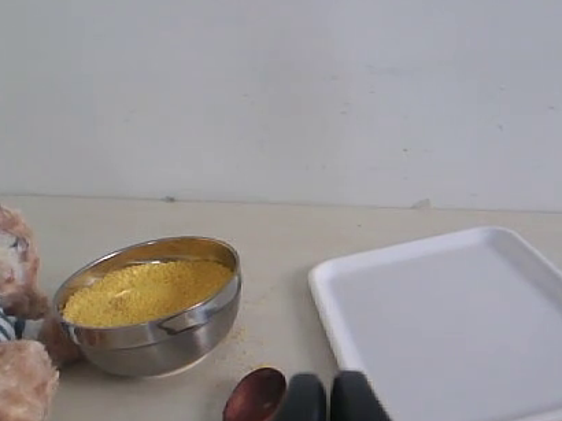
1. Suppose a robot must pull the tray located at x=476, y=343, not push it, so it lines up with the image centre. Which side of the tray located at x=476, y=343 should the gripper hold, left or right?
left
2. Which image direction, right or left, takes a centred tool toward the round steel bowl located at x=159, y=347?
left
